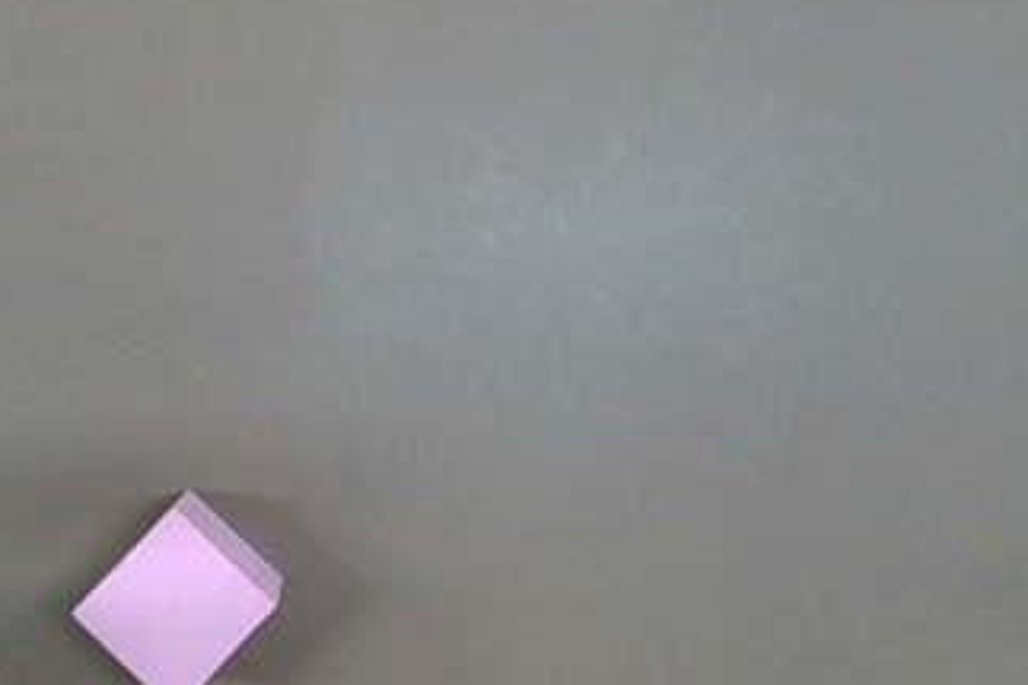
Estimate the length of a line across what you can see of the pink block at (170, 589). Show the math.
Real size: about 5.7 cm
Edge pixels: (131, 553), (234, 649)
Size in pixels = sqrt((234 - 131)^2 + (649 - 553)^2) = 141 px
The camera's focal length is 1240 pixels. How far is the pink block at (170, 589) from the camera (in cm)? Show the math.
Distance from the camera = focal length * real size / size in pixels = 1240 * 5.7 / 141 = 50.1 cm
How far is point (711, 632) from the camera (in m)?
0.57
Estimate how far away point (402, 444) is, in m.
0.56
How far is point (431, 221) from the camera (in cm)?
56.0
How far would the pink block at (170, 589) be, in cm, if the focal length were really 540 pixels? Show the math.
Distance from the camera = focal length * real size / size in pixels = 540 * 5.7 / 141 = 21.8 cm
